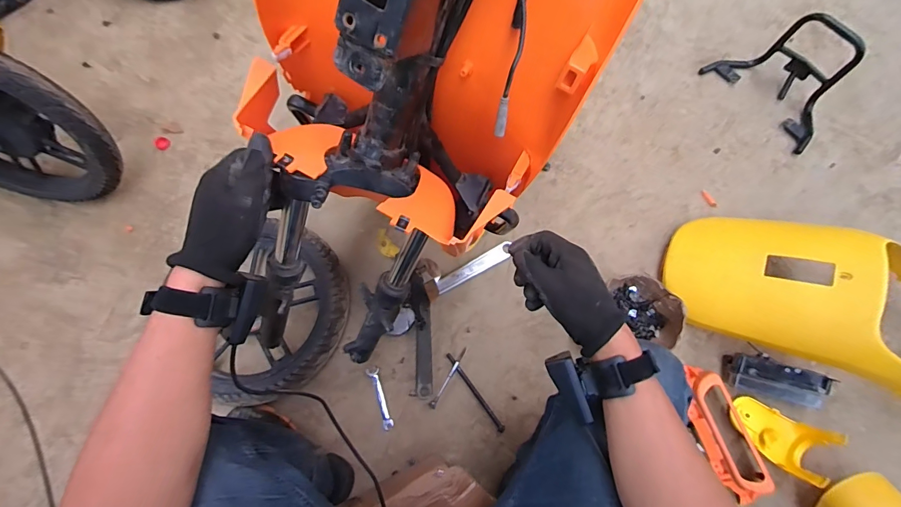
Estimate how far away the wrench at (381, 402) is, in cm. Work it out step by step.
Opposite edges: (370, 368), (388, 430)
Real size across the view: about 13.7 cm
Size in the image = sqrt((388 - 370)^2 + (430 - 368)^2) = 65 px
Focal length: about 400 px
Distance from the camera = focal length * real size / size in the image = 400 * 13.7 / 65 = 84.3 cm
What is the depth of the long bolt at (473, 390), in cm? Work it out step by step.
Opposite edges: (449, 353), (499, 432)
Real size across the view: about 19.8 cm
Size in the image = sqrt((499 - 449)^2 + (432 - 353)^2) = 93 px
Distance from the camera = focal length * real size / size in the image = 400 * 19.8 / 93 = 85.2 cm
